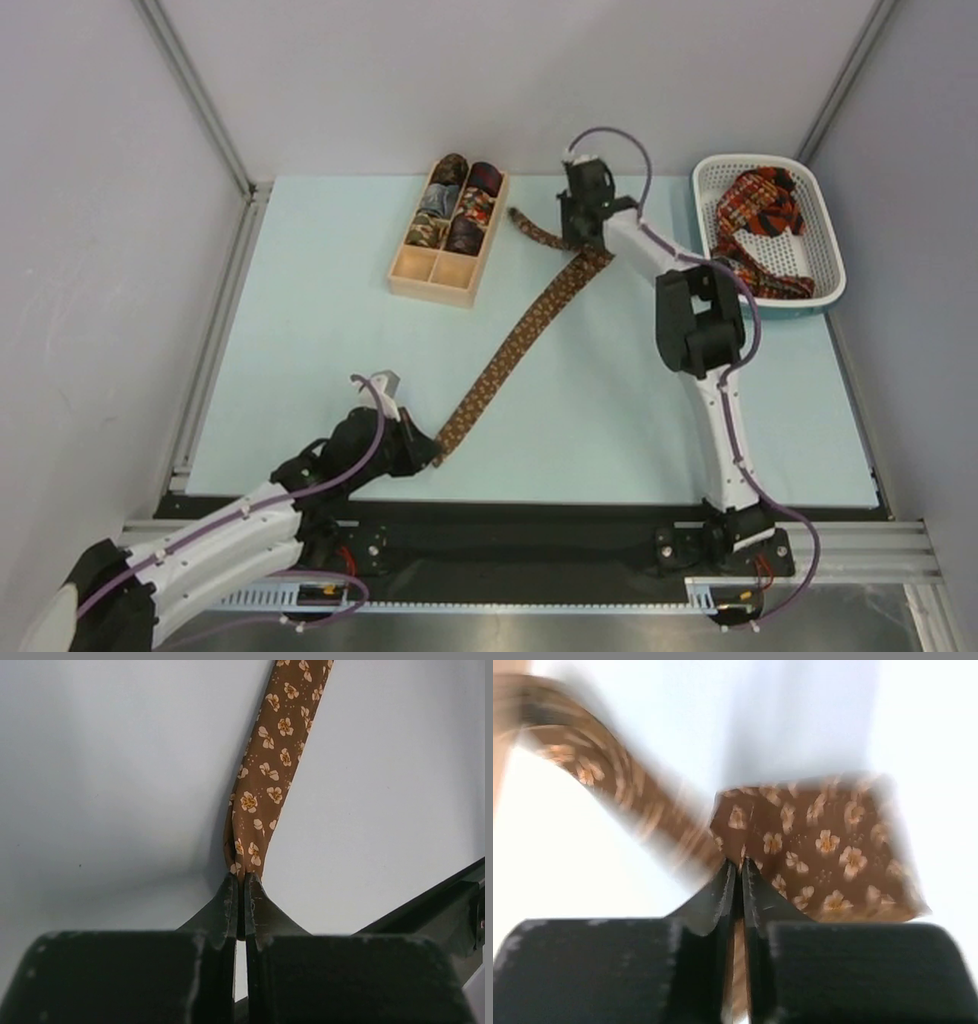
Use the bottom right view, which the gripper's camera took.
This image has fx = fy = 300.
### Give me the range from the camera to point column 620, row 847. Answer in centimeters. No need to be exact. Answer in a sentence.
The camera is separated from point column 620, row 847 by 19 centimeters.

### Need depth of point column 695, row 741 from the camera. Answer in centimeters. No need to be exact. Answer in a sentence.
The scene depth at point column 695, row 741 is 18 centimeters.

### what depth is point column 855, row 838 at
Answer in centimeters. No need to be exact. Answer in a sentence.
From the viewpoint of this photo, point column 855, row 838 is 17 centimeters away.

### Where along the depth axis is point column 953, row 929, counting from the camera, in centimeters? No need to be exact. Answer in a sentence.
The estimated depth of point column 953, row 929 from the camera is 18 centimeters.

